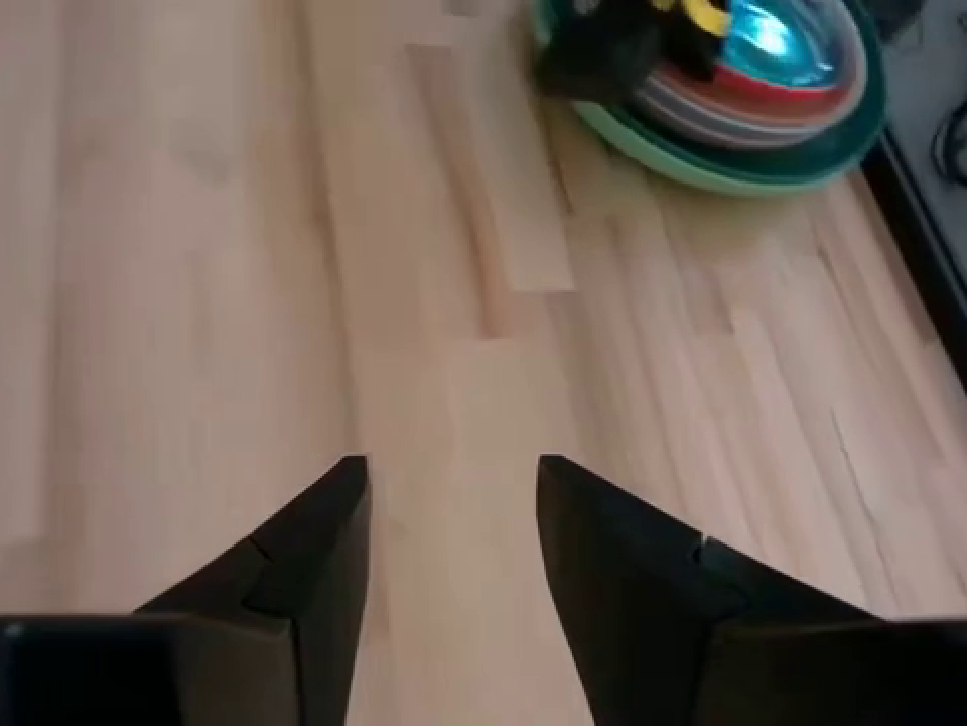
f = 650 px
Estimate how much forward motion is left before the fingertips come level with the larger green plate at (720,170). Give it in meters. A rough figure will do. Approx. 0.30 m
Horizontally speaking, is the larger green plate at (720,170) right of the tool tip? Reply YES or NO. YES
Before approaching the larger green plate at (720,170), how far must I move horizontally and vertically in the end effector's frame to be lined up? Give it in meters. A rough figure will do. Right 0.17 m and up 0.03 m
